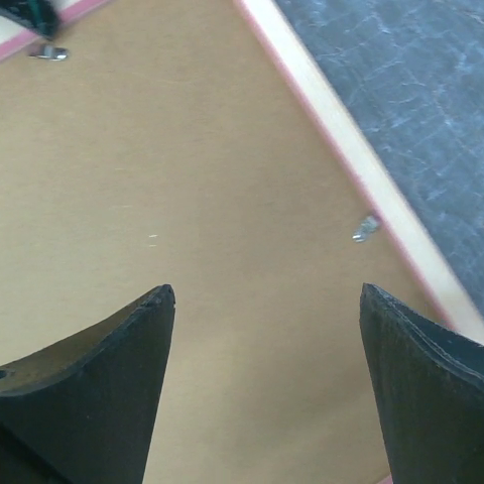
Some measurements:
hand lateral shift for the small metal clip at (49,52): left: 12.5 cm
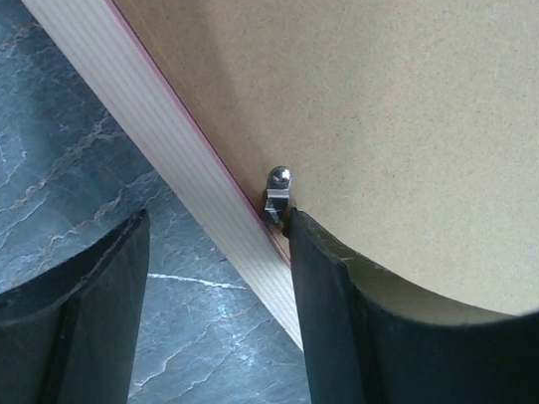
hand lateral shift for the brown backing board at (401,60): right: 5.5 cm
